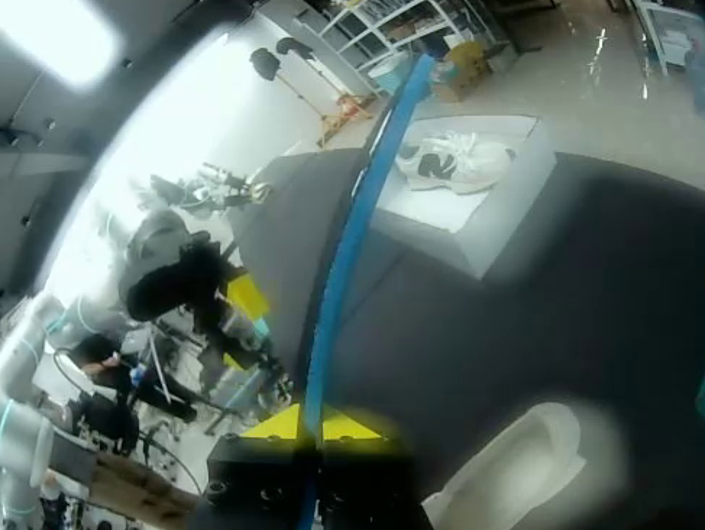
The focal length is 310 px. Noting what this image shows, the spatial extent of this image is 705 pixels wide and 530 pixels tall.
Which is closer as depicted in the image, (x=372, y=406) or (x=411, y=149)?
(x=372, y=406)

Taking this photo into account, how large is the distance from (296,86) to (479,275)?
4.628m

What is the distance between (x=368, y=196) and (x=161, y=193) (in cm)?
152.7

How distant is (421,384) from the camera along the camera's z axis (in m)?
0.401

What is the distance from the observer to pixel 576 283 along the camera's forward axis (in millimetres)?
325

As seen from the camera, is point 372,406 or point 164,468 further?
point 164,468

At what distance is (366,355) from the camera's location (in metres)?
0.506

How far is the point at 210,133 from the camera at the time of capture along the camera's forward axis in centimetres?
370.7

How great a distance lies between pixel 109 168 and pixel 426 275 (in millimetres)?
4494

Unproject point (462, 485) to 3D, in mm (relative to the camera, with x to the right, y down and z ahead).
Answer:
(105, 188, 205)

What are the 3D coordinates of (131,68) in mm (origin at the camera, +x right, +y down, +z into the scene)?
(-2949, -2926, 2798)

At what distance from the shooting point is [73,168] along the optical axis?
2716 millimetres

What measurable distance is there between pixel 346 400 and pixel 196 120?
4.394 meters

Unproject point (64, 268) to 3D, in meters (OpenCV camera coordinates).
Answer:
(-3.956, -0.075, 2.841)

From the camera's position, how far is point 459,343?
0.401 metres

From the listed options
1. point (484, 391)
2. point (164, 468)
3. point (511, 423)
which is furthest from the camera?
point (164, 468)

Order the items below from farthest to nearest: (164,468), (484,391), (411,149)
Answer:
(164,468) → (411,149) → (484,391)

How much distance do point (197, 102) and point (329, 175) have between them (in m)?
3.633

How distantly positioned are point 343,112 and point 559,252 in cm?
477.5

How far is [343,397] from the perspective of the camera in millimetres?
478

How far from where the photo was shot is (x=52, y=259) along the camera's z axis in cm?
271.9

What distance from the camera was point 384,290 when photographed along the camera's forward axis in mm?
579

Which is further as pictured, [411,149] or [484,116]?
[411,149]
